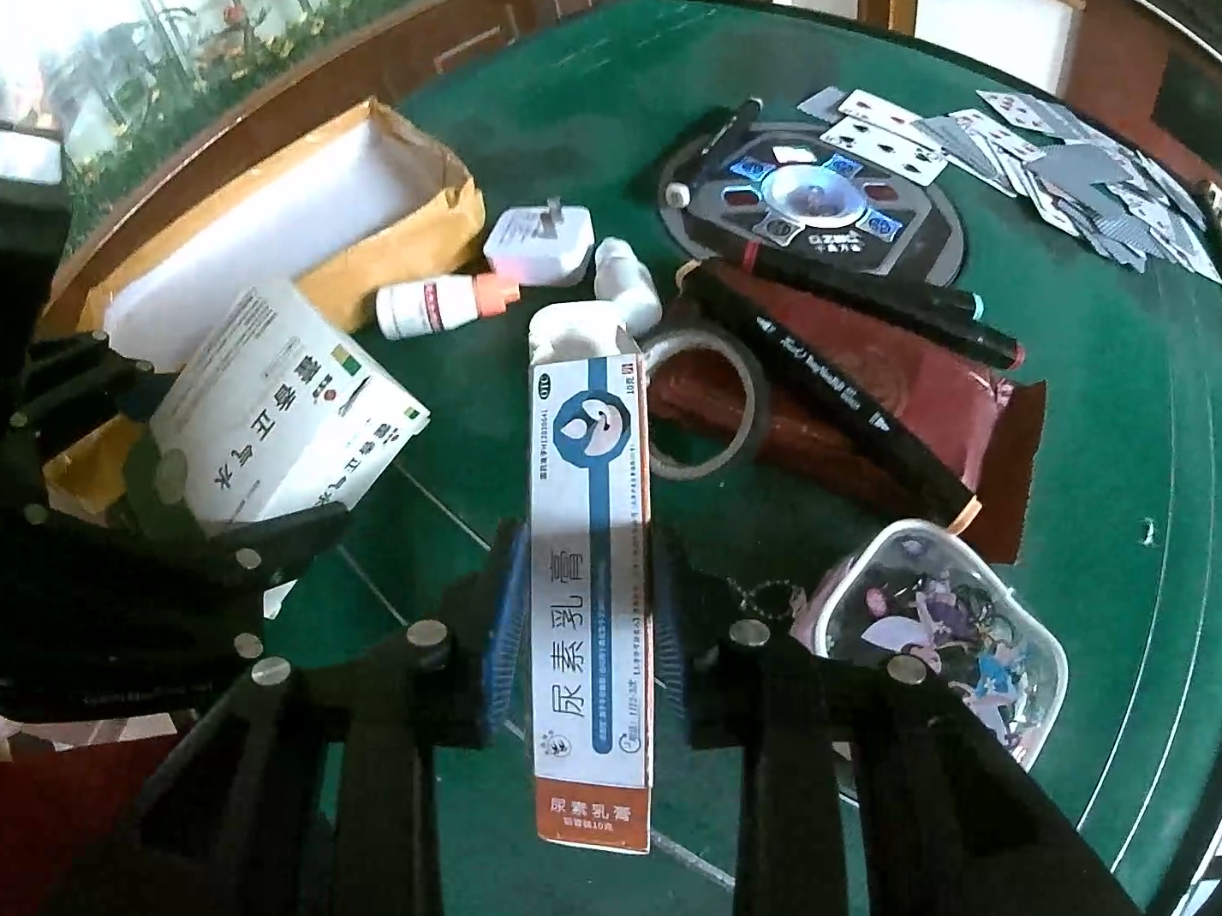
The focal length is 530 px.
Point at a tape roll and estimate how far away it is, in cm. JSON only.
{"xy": [680, 339], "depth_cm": 18.3}
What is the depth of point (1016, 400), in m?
0.17
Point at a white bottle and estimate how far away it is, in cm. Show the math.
Location: (432, 305)
Endpoints: (377, 315), (519, 289)
Size in pixels = sqrt((519 - 377)^2 + (315 - 289)^2) = 144 px
Physical size: about 7.1 cm
Distance from the camera = focal length * physical size / size in pixels = 530 * 7.1 / 144 = 26.1 cm
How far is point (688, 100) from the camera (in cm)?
37.0
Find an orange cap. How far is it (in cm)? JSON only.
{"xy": [495, 288], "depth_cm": 25.0}
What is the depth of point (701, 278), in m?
0.20
